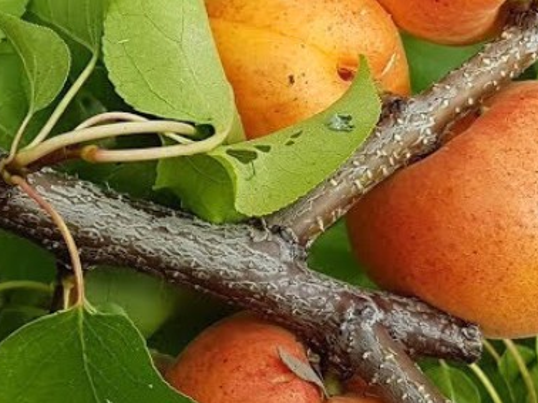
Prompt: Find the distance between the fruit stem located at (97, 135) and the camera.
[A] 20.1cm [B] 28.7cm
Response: [B] 28.7cm

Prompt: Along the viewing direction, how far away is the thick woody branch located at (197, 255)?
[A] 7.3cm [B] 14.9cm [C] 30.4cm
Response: [C] 30.4cm

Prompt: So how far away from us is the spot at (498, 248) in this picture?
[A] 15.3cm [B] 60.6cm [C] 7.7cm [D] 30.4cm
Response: [D] 30.4cm

